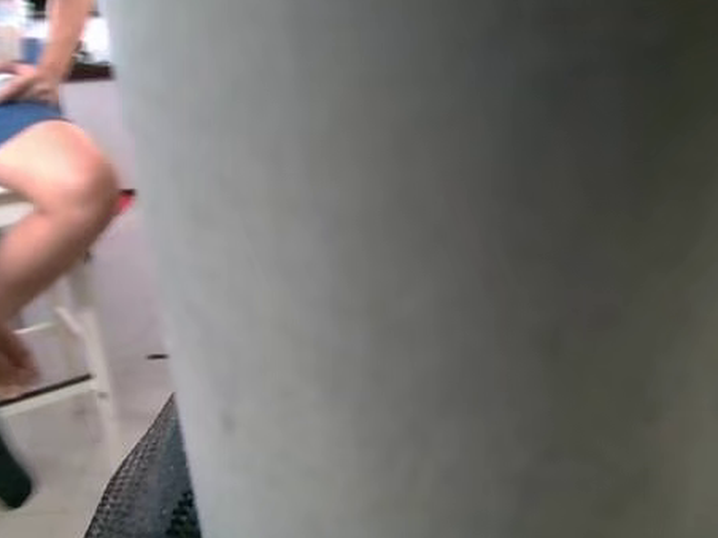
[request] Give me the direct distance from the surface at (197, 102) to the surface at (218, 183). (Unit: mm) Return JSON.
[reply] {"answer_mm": 6}
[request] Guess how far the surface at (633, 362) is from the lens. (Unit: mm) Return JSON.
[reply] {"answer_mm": 49}
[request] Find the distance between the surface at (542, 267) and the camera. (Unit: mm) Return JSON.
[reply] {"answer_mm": 46}
